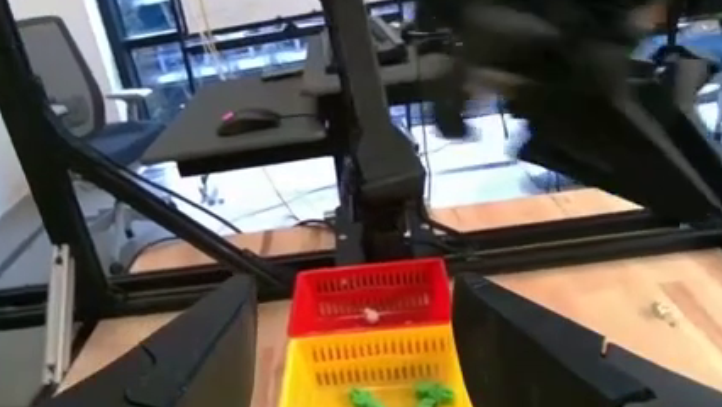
Compared with the yellow tray near column 394, row 402, the spot at pixel column 312, row 299 is farther from the lens by 4.3 in.
Between the spot at pixel column 273, row 304 and the spot at pixel column 241, row 55, the one that lies farther from the camera is the spot at pixel column 241, row 55.
The spot at pixel column 209, row 72 sits 122.6 in from the camera.
Of the pair the spot at pixel column 219, row 109 and the spot at pixel column 609, row 77, the one farther out is the spot at pixel column 219, row 109.
